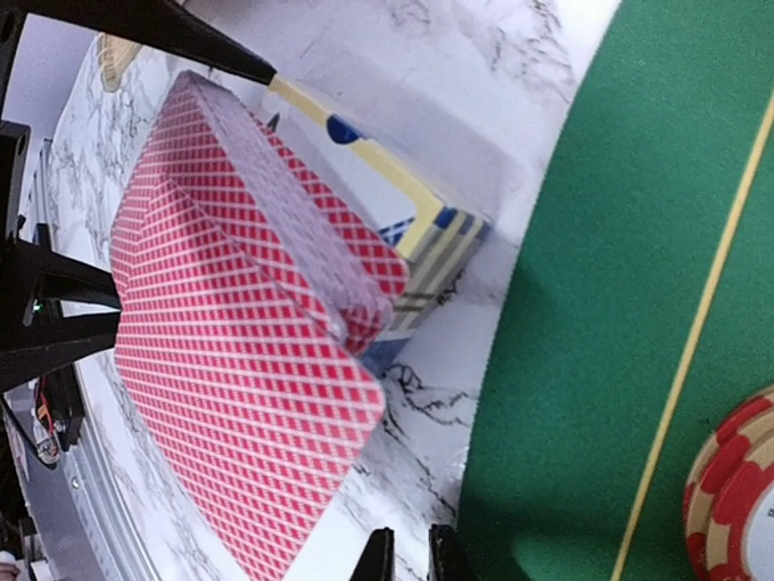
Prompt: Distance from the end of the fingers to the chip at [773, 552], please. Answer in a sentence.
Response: The gap is 7.3 cm.

